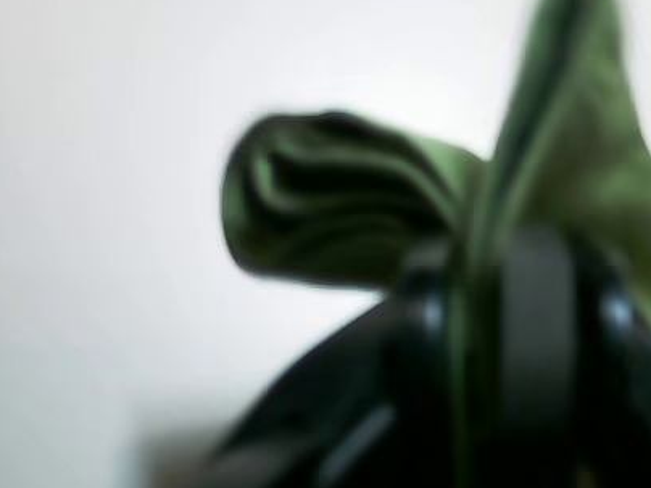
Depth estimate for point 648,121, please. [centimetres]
28.9 cm
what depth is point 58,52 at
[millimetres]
280 mm
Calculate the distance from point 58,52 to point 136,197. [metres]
0.053 m
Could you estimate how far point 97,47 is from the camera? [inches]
11.1 in
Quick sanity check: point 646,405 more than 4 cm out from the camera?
yes
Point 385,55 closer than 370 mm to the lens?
yes
